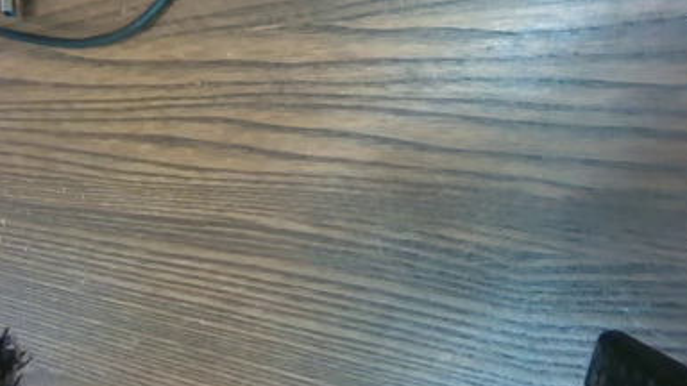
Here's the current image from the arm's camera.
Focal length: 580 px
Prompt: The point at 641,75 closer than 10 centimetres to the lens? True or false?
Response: False

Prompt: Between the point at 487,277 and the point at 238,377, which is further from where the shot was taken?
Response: The point at 238,377

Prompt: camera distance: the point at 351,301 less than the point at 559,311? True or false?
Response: False

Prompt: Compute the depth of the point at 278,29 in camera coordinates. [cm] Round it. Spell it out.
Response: Twenty centimetres

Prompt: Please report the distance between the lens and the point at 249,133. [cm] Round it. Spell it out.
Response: Twenty-one centimetres

